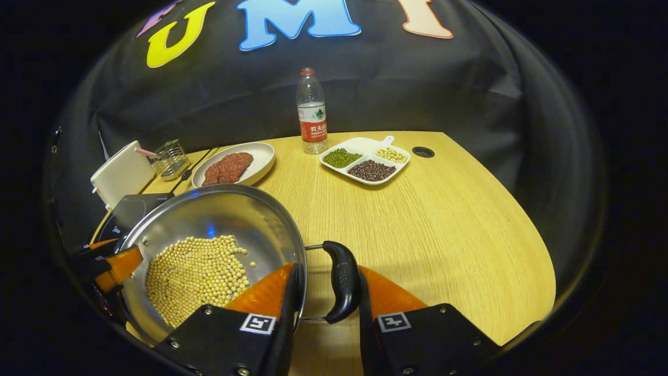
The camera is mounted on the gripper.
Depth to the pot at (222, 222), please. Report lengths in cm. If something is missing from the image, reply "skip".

21.1 cm

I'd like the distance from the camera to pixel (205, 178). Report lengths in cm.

35.9 cm

